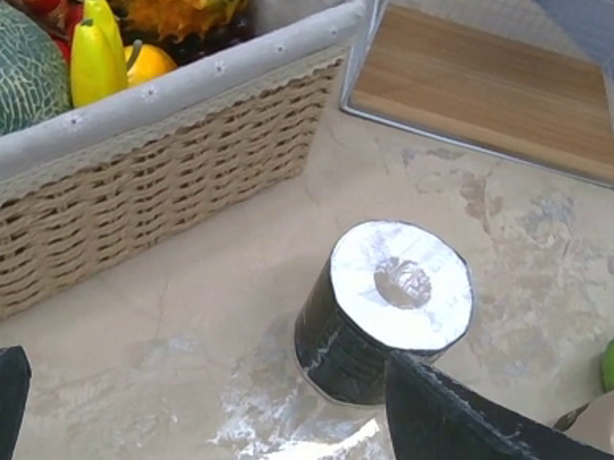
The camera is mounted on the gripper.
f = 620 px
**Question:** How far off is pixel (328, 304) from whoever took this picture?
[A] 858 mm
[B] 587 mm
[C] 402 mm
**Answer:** [C] 402 mm

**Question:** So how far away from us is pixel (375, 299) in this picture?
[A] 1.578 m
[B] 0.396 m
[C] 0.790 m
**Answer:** [B] 0.396 m

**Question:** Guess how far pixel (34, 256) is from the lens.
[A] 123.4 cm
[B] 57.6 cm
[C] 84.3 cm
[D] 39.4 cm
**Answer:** [D] 39.4 cm

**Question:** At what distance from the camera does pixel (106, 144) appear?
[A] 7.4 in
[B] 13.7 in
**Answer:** [B] 13.7 in

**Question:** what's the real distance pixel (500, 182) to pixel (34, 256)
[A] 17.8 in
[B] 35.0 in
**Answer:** [A] 17.8 in

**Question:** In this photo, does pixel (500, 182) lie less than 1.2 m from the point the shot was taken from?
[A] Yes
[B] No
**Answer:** [A] Yes

